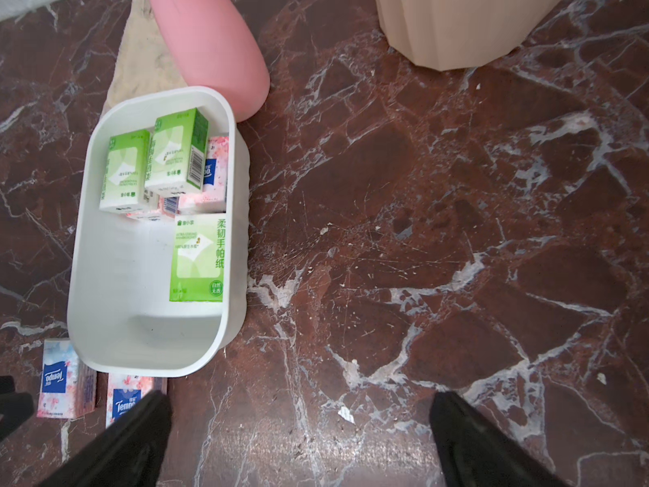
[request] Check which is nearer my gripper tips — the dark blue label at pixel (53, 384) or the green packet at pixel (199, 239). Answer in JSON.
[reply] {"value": "green packet"}
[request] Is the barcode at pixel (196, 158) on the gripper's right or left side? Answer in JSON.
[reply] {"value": "left"}
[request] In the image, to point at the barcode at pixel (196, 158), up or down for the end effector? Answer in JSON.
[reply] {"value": "up"}
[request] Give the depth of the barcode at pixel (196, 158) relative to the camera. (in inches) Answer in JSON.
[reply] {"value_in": 10.5}
